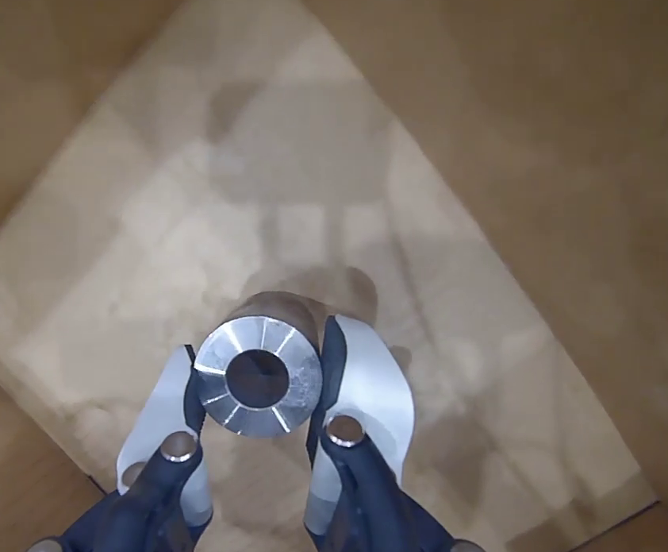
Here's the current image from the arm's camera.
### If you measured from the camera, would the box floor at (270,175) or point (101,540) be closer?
Point (101,540)

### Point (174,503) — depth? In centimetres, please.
About 7.1 centimetres

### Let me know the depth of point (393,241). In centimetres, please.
About 16.1 centimetres

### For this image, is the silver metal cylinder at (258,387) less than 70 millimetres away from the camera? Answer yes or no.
No

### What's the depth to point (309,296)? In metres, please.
About 0.163 metres

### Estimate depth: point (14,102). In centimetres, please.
About 12.2 centimetres

